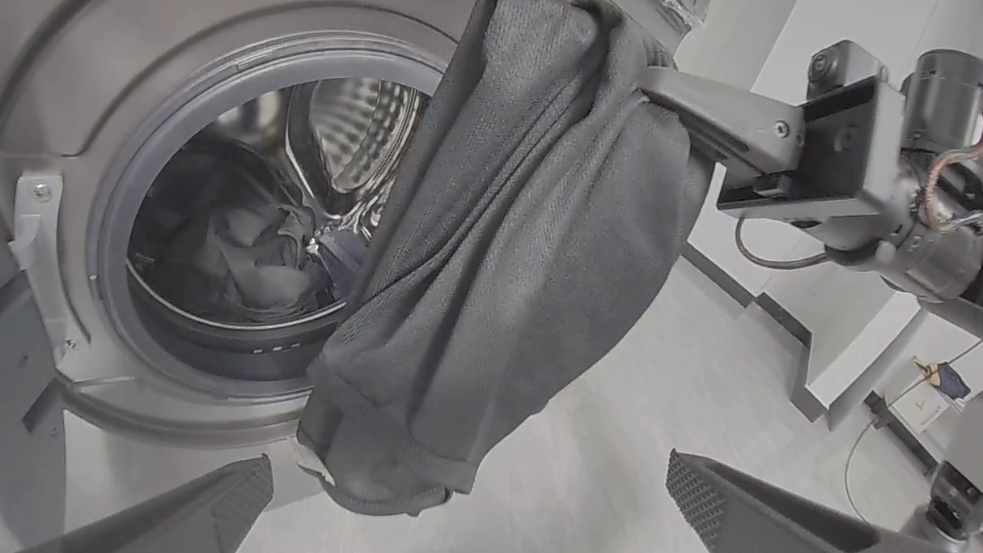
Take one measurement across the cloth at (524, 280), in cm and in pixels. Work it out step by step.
Real span ≈ 12.3 cm
Endpoints: (382, 213), (627, 329)
Apparent span = sqrt((627 - 382)^2 + (329 - 213)^2) = 271 px
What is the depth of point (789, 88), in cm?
181.4
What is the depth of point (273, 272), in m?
0.443
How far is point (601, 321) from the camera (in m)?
0.183
